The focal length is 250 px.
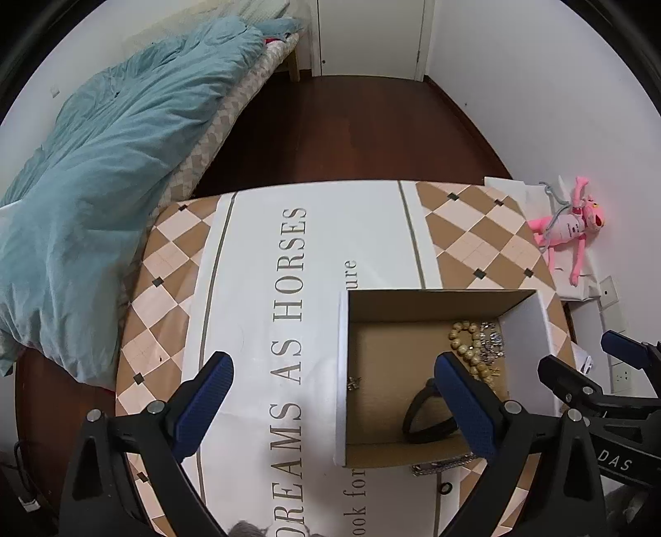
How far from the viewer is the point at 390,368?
0.217m

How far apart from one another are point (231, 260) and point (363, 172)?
87.1 centimetres

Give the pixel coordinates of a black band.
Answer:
(426, 421)

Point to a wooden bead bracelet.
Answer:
(467,347)

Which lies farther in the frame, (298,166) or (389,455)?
(298,166)

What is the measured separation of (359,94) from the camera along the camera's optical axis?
4.554 feet

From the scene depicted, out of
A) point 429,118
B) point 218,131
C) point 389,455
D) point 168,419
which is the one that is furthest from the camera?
point 429,118

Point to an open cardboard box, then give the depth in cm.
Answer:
[342,372], 15.1 cm

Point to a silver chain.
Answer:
(492, 341)

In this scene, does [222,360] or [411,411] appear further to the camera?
[411,411]

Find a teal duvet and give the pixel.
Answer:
(95, 165)

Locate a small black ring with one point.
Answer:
(445, 488)

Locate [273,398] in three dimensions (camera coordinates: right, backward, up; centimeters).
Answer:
(-5.3, -20.8, -10.7)

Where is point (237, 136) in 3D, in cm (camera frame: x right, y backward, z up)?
(-51.4, -115.7, 78.7)

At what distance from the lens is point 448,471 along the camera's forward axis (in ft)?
0.552

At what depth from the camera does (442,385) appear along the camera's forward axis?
10.1cm

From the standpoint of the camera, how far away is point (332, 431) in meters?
0.195

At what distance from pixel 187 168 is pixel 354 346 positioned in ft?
1.403

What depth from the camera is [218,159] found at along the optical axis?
1.064 meters

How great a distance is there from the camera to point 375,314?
21.9 cm

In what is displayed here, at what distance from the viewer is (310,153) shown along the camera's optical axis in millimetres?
1056

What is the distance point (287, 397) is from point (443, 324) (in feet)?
0.541

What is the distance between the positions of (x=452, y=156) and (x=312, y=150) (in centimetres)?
69.8
